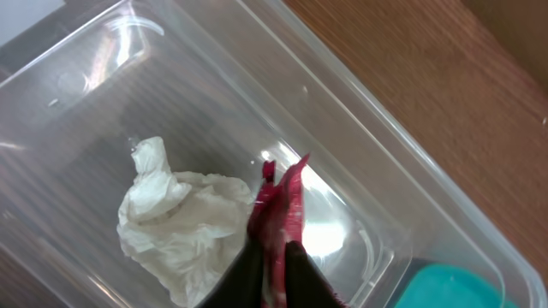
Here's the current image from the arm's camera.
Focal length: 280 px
[request] How far is the spot at pixel <510, 191> from where the picture was taken? Tell me briefly.
[reply] Around 26.7cm.
[request] Based on this photo, what's the distance between the spot at pixel <367, 49> and the spot at pixel <32, 74>? Tell me briefly.
[reply] Close to 26.4cm.
[request] Which is further off, the spot at pixel <141, 244> or the spot at pixel <193, 163>? Tell me briefly.
[reply] The spot at pixel <193, 163>, by depth.
[request] What depth would a depth sensor at the camera report for the spot at pixel <316, 69>? Answer in a sentence.
[reply] It's about 13.4cm away.
[request] From where this photo was taken, how far away is the spot at pixel <367, 49>? Tell me briefly.
[reply] Depth: 25.5cm.
[request] By how much does the camera's distance to the spot at pixel <491, 68> exceed its distance to the spot at pixel <32, 74>? Tell me briefly.
[reply] Around 9.2cm deeper.
[request] How far is the spot at pixel <141, 244> away from the spot at pixel <193, 163>? Tell me briefly.
[reply] Estimated: 7.3cm.
